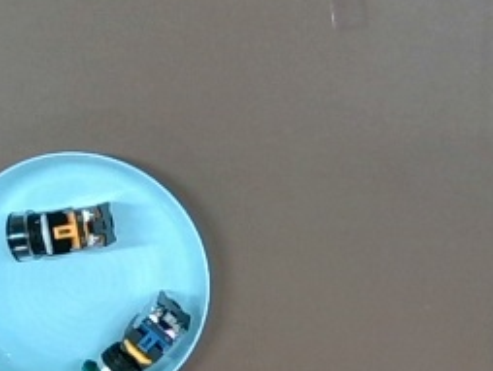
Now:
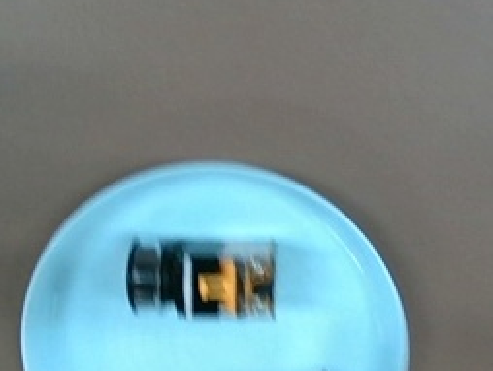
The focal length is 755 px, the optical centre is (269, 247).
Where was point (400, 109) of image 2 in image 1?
[175, 101]
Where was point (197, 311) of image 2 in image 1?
[55, 251]
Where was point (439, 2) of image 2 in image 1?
[185, 28]
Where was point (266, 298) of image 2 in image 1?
[100, 234]
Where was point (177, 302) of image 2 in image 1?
[42, 247]
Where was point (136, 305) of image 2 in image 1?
[19, 258]
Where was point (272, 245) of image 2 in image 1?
[106, 204]
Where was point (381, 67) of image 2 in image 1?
[156, 75]
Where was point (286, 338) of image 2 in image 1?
[130, 271]
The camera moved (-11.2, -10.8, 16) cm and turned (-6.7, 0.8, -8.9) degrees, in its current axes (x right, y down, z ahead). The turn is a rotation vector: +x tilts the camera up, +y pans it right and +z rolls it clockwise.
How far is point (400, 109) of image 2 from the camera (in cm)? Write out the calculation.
In image 1: (175, 101)
Lens distortion: small
Corrected for the turn = (175, 101) rotated by (6.7, -0.8, 8.9) degrees = (193, -7)
Shift in x = 193 − 400 = -207 px
Pixels from centre = 193 − 269 = -76 px
Depth = (focal length × move right − pixels from centre × move ahead) / shift = (755 × (-11.2) − (-76) × 16) / (-207) = (-8456 − (-1216)) / (-207) = -7240 / (-207) = 35.0 cm
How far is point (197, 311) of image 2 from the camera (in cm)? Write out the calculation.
In image 1: (55, 251)
Lens distortion: small
Corrected for the turn = (55, 251) rotated by (6.7, -0.8, 8.9) degrees = (51, 128)
Shift in y = 128 − 311 = -183 px
Pixels from centre = 128 − 247 = -119 px
Depth = (focal length × move down − pixels from centre × move ahead) / shift = (755 × (-10.8) − (-119) × 16) / (-183) = (-8154 − (-1904)) / (-183) = -6250 / (-183) = 34.2 cm
